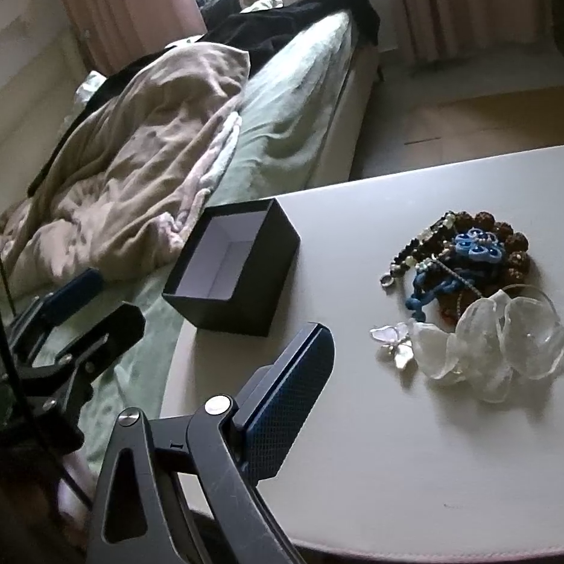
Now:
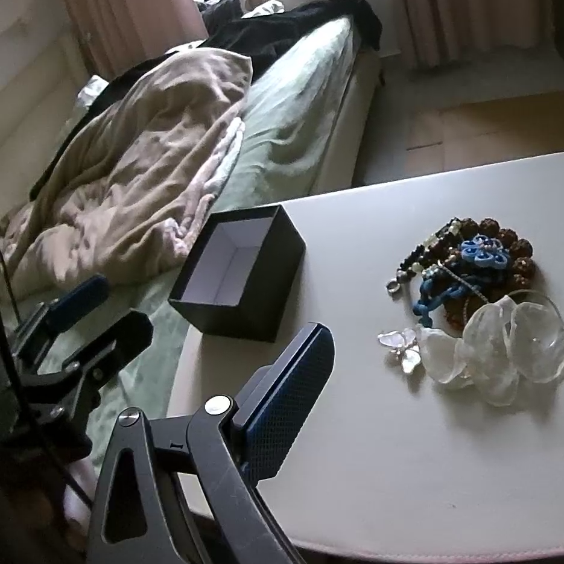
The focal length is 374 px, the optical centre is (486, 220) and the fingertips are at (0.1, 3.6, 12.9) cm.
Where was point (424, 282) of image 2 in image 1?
[418, 275]
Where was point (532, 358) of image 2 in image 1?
[526, 354]
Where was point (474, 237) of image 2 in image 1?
[468, 230]
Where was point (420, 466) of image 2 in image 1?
[412, 464]
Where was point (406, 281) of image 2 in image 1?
[400, 275]
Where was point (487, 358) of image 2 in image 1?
[480, 354]
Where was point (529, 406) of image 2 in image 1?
[523, 403]
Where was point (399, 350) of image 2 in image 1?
[392, 345]
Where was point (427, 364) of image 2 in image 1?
[420, 359]
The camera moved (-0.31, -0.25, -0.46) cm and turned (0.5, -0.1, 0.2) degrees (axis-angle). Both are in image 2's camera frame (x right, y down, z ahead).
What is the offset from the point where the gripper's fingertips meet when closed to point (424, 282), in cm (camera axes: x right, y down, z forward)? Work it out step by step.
In image 1: (418, 275)
Lens distortion: small
Without the rotation = (418, 275) rotated by (-0.5, 0.1, -0.2) degrees = (419, 279)
Parallax in x = 419 - 424 = -5 px, too small to triangulate
Estimated depth ≈ 26.4 cm
Right of the camera = (x - centre x) * depth / focal length = (424 - 486) * 26.4 / 374 = -4.4 cm
Down from the camera = (y - centre y) * depth / focal length = (282 - 220) * 26.4 / 374 = 4.4 cm
Offset = (right, down, depth) - fingertips = (-4.4, 4.4, 26.4) - (0.1, 3.6, 12.9) = (-4.5, 0.8, 13.5) cm
Between the fingers? no
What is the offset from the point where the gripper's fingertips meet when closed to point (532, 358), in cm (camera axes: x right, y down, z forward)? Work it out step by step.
In image 1: (526, 354)
Lens distortion: small
Without the rotation = (526, 354) rotated by (-0.5, 0.1, -0.2) degrees = (527, 358)
Parallax in x = 527 - 532 = -5 px, too small to triangulate
Estimated depth ≈ 24.4 cm
Right of the camera ≈ 3.2 cm
Down from the camera ≈ 9.5 cm
Offset = (right, down, depth) - fingertips = (3.2, 9.5, 24.4) - (0.1, 3.6, 12.9) = (3.1, 5.9, 11.5) cm
Between the fingers? no
